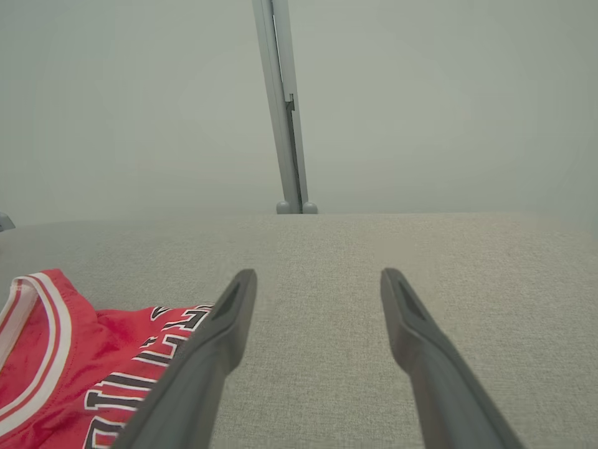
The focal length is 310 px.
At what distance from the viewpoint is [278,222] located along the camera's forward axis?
18.73 inches

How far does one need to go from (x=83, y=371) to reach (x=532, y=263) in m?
0.45

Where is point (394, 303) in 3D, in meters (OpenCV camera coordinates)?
(0.029, 0.024, 0.091)

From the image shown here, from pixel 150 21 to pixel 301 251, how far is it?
63.5cm

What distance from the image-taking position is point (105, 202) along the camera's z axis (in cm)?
94.8

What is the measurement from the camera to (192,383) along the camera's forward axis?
0.211 feet

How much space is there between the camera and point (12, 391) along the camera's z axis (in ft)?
0.76

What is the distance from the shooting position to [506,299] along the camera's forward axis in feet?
0.94

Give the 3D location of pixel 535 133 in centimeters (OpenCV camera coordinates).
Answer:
(49.0, -18.9, 62.2)

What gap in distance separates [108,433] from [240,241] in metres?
0.27

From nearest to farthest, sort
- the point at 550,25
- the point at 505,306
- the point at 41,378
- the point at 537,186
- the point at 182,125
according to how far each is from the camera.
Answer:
1. the point at 41,378
2. the point at 505,306
3. the point at 550,25
4. the point at 537,186
5. the point at 182,125

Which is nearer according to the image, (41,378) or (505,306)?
(41,378)

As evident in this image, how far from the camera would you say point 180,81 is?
0.74m

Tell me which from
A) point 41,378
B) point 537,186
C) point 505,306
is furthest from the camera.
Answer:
point 537,186

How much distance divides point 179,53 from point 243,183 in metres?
0.32

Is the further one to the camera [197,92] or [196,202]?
[196,202]

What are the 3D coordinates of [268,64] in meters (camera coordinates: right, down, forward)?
(-0.064, -0.341, 0.689)

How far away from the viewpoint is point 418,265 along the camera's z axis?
343mm

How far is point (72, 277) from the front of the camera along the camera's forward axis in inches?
15.65

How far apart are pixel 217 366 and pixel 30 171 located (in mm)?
1176

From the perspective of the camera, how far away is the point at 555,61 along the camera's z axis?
555mm

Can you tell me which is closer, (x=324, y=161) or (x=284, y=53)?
(x=284, y=53)

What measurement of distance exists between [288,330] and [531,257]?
0.30 metres
